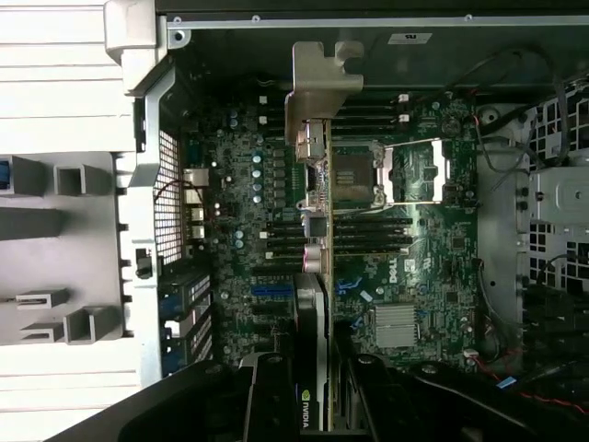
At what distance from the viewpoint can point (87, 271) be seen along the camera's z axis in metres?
0.394

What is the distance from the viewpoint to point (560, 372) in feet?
0.981

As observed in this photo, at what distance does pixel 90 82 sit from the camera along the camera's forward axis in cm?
39.1

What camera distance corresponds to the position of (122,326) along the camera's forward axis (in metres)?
0.397

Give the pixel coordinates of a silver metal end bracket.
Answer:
(323,79)

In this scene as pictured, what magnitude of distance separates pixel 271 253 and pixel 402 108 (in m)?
0.198

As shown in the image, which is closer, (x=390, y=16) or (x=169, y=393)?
(x=169, y=393)

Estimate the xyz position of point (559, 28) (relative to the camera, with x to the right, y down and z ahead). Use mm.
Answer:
(184, -137, 248)

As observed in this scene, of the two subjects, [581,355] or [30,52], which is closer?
[581,355]

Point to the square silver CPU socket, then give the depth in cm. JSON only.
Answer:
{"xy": [405, 176], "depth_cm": 38.2}

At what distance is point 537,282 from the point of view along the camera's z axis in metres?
0.364

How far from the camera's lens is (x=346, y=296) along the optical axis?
38.5 centimetres

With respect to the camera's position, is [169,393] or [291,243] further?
[291,243]

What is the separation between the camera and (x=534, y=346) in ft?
1.090

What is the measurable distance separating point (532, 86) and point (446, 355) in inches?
11.50

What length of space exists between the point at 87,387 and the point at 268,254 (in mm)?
259

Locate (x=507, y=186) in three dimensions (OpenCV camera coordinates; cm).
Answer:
(23.7, -4.3, 39.8)

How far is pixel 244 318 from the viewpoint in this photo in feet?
1.260

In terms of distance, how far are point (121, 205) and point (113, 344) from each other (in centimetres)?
15.5
